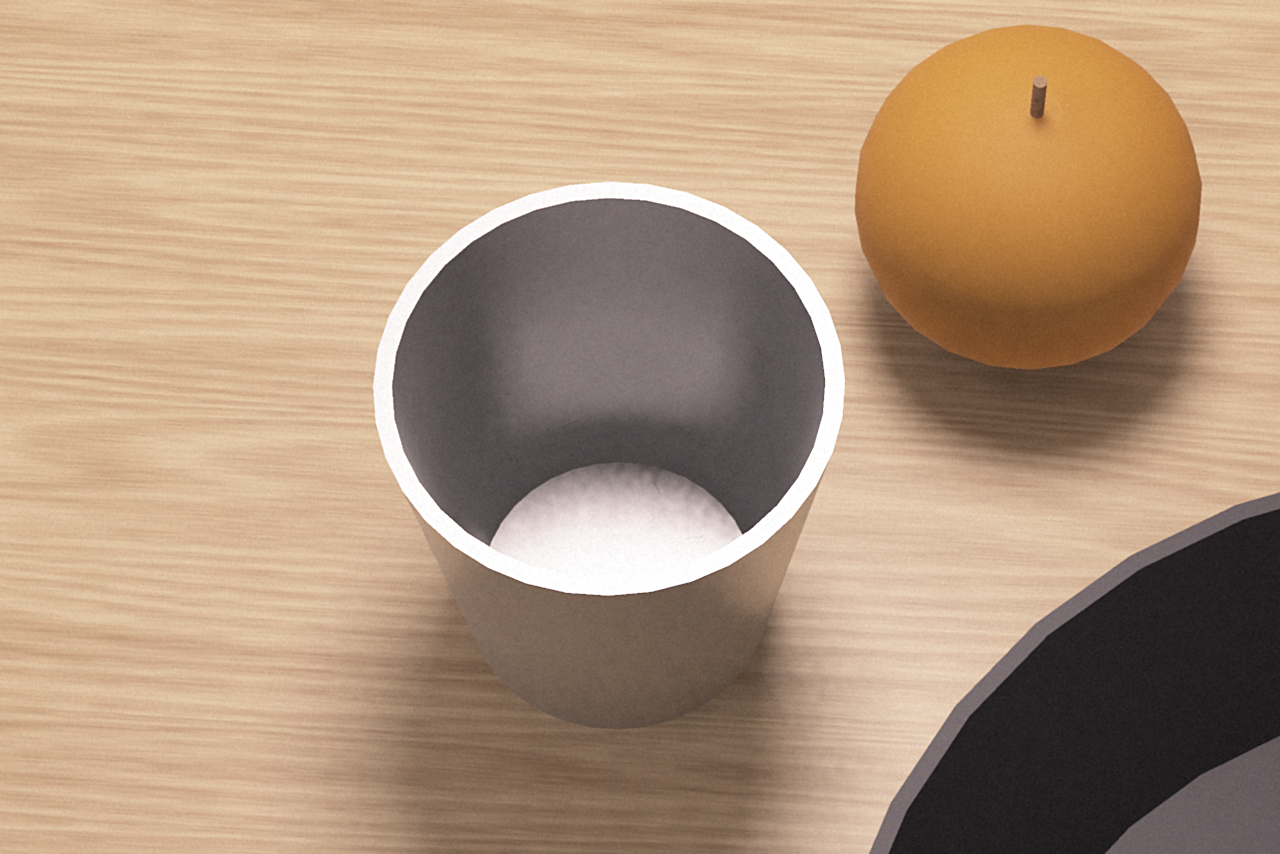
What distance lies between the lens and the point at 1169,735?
80.9 cm

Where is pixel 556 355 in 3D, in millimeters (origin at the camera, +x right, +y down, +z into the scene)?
(-15, -13, 821)

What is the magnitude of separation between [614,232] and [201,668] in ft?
0.374

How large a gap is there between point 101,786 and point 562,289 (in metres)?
0.122

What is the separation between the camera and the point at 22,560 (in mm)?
846

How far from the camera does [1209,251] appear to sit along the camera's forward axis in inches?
34.35

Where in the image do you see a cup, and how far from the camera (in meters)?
[611, 440], 0.843 meters

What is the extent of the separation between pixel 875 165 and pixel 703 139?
0.062 metres

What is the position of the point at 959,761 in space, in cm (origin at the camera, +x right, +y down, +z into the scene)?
(5.4, 5.6, 77.8)

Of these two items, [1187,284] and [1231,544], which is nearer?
[1231,544]

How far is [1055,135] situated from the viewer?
0.817 meters

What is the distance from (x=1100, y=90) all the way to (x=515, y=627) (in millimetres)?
145

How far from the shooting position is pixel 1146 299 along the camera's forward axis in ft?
2.722

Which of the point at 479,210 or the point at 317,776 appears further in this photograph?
the point at 479,210

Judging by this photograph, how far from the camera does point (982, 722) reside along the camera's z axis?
781 millimetres

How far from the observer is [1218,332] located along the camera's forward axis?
0.864 m

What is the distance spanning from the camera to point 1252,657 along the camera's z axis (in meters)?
0.810

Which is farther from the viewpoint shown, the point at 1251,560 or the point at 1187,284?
the point at 1187,284
